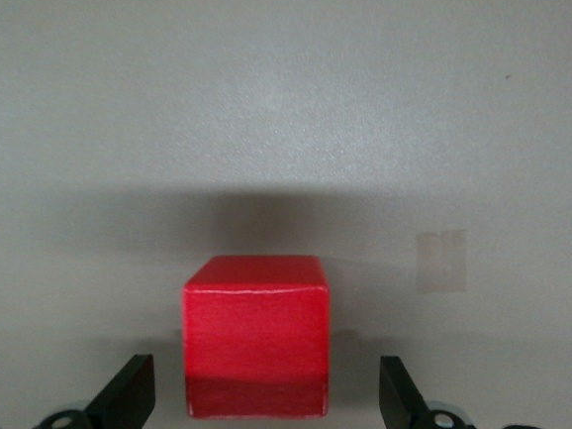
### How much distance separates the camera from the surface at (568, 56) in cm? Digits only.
16.7

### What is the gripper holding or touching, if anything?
The gripper appears to be holding nothing, with its black fingers open on either side of a red cube.

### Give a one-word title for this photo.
Cube

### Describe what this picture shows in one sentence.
A red cube sits on a plain light grey surface between the two open black fingers of a gripper, with soft shadows around it.

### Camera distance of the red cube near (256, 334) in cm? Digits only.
13.3

